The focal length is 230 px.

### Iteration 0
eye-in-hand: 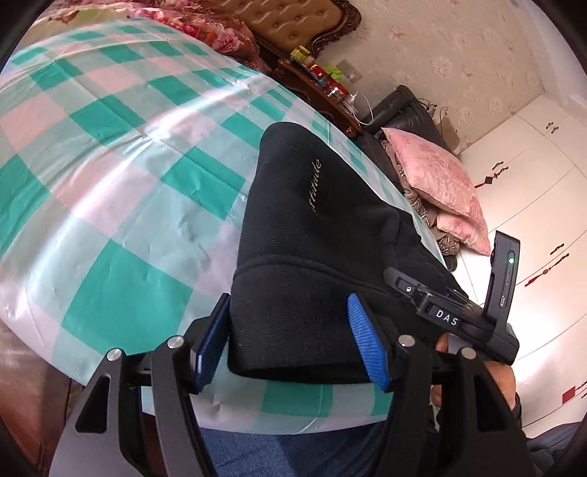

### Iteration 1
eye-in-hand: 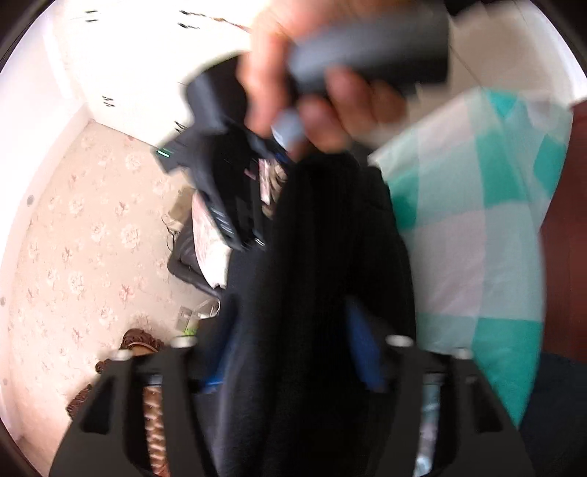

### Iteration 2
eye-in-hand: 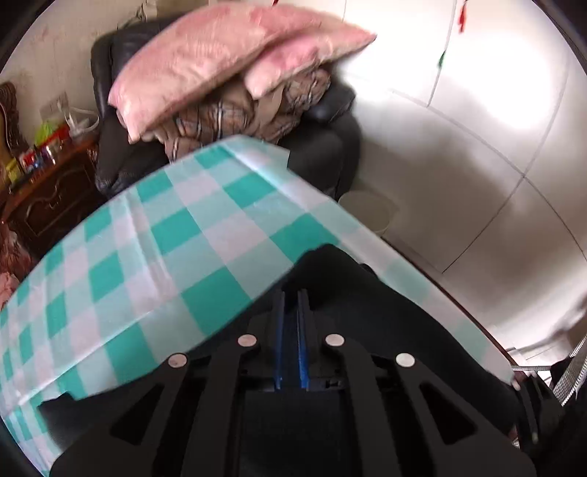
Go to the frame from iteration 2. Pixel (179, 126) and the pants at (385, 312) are 0.522m apart.
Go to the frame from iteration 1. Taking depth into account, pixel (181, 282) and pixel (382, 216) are 1.568m apart.
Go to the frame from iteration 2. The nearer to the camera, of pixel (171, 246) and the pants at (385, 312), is the pants at (385, 312).
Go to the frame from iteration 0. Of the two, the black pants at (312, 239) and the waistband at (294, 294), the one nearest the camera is the waistband.
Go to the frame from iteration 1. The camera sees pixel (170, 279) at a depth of 1.399m.
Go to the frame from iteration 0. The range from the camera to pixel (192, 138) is 0.175m.
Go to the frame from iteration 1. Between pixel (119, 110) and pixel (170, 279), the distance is 1.348m.
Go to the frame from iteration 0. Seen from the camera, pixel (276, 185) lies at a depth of 0.150m.
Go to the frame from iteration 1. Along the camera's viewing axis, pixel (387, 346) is 0.074m out.
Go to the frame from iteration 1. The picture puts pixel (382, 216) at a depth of 0.133m.
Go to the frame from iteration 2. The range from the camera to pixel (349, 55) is 0.628m.
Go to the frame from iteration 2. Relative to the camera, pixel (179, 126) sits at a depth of 0.417m.
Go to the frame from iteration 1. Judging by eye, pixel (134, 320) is 1.235m from the camera.
